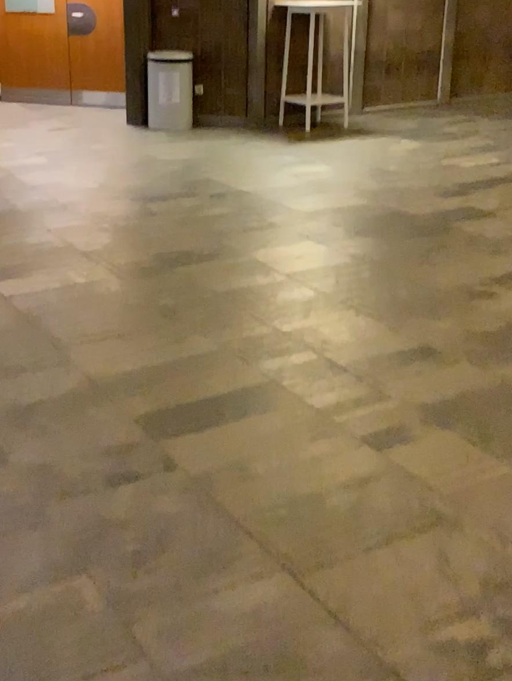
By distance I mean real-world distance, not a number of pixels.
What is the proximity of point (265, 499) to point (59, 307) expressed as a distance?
5.79 feet

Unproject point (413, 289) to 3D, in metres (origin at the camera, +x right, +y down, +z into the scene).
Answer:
(0.75, -0.24, 4.46)

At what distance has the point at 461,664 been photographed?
218 centimetres

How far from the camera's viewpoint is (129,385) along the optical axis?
3.45 meters

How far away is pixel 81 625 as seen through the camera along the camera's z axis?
7.36ft

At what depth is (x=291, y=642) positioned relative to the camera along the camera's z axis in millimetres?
2220

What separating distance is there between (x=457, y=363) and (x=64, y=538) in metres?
1.79

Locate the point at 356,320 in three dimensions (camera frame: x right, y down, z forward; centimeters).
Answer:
(44, -9, 410)

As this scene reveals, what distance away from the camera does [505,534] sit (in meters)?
2.65

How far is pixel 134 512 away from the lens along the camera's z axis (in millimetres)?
2681

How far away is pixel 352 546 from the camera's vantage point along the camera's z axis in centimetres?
257

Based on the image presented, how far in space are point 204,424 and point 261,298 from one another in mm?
1258

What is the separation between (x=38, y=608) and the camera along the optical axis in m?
2.29

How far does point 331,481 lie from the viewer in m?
2.87

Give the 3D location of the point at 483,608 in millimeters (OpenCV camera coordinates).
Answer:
(549, 645, 2354)
